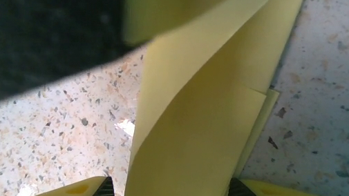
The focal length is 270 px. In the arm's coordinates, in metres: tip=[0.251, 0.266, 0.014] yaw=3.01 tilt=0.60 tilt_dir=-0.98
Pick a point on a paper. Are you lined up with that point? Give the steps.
Paper: at (202, 122)
Going straight down, the gripper lands at: (178, 185)
Error right in the picture ≈ 0.009 m
Error up in the picture ≈ 0.023 m
Picture right, in the arm's axes = (cos(yaw), sin(yaw)) = (cos(3.01), sin(3.01)) = (-0.991, 0.131)
Picture up, in the arm's axes = (-sin(yaw), cos(yaw)) = (-0.131, -0.991)
Move = error right · picture right + error up · picture up = 0.009 · (-0.991, 0.131) + 0.023 · (-0.131, -0.991) = (-0.012, -0.022) m
New position = tip + move = (0.251, 0.266) + (-0.012, -0.022) = (0.239, 0.244) m
Length of the move = √((-0.012)² + (-0.022)²) = 0.025 m
Lined up (within 0.02 m)? 0.025 ≥ 0.02, so no
